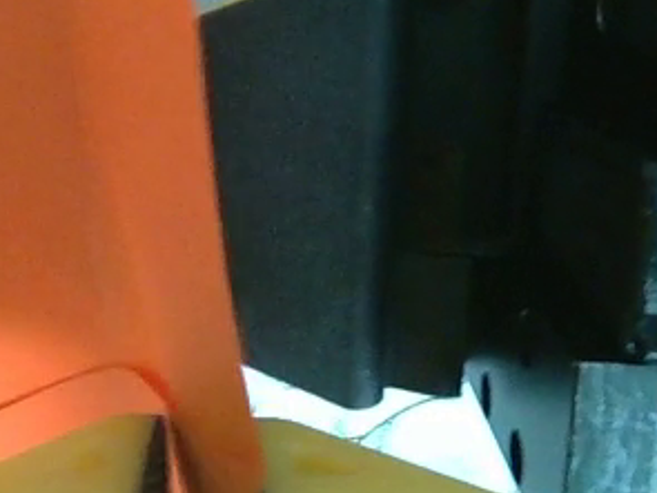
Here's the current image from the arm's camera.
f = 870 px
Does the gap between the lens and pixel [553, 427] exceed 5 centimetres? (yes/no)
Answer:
Yes.
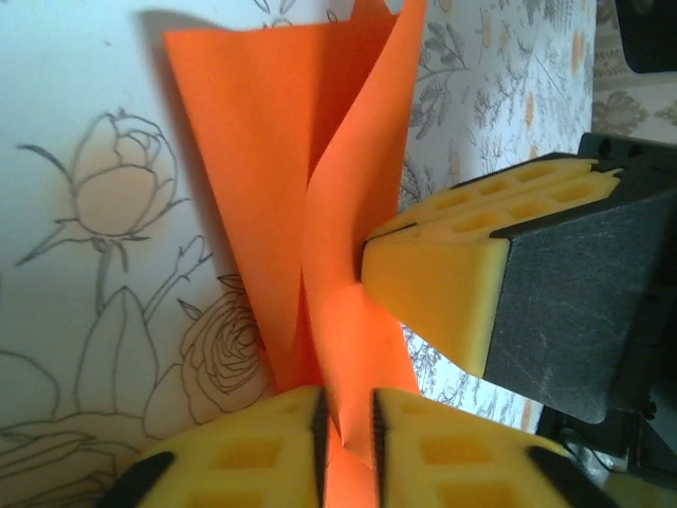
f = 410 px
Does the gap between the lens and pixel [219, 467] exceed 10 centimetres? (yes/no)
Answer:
No.
